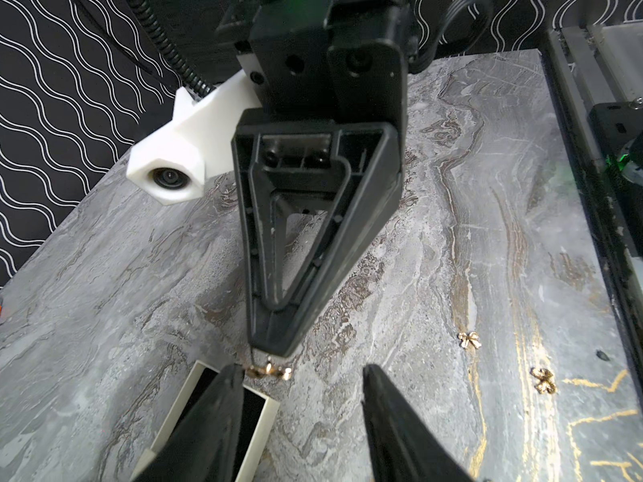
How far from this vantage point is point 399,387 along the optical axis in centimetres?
22.3

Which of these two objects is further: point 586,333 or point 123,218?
point 123,218

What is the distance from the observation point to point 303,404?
0.23 meters

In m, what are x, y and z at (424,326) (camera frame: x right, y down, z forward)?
(0.088, 0.069, 0.244)

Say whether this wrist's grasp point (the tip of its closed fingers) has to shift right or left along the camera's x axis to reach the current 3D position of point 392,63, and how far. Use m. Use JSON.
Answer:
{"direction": "right", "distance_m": 0.031}

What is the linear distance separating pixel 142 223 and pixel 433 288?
1.350 ft

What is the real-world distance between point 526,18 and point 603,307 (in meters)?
0.44

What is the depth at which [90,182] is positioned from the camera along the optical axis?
1.632ft

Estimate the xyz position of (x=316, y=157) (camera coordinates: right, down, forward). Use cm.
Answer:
(-0.3, -3.5, 11.7)

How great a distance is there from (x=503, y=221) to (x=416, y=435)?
10.91 inches

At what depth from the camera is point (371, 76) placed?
9.5cm

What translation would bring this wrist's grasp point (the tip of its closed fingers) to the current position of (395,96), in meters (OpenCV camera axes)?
(0.034, -0.096, 0.001)

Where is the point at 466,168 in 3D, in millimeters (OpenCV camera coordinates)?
(171, -82, 331)

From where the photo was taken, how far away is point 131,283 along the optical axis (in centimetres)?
33.5

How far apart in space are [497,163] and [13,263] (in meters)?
0.72

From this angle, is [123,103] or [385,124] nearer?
[385,124]

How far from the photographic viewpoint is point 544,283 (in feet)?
0.81

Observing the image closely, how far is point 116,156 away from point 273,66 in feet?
2.00

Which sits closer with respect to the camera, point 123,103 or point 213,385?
point 213,385

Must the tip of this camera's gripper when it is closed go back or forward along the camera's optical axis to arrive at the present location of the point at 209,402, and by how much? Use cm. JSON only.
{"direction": "back", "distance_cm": 2.4}

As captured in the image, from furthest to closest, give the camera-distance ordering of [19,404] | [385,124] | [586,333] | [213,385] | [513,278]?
[19,404]
[513,278]
[586,333]
[385,124]
[213,385]

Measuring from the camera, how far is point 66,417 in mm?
256

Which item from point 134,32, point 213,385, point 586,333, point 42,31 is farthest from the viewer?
point 134,32

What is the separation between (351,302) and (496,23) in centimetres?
49.4

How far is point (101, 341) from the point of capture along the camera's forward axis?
11.68 inches

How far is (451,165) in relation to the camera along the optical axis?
337 mm

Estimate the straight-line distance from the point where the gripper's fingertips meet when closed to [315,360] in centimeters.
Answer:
15.5
